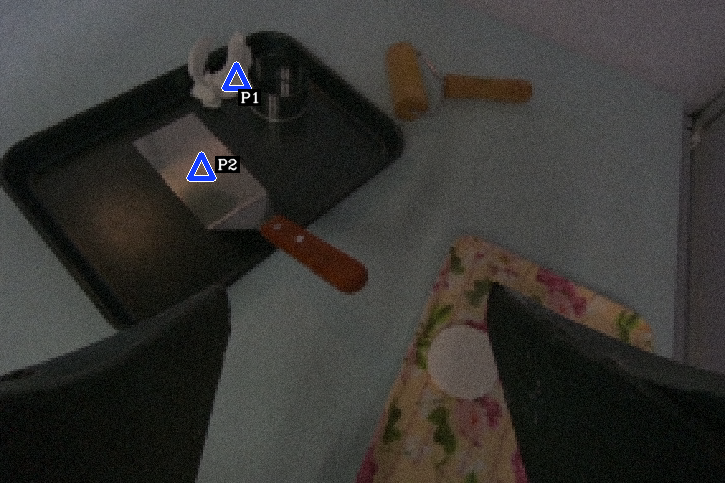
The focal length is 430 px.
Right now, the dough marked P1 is 43.3 centimetres from the gripper tips.
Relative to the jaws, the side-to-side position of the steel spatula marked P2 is 16.3 centimetres left.
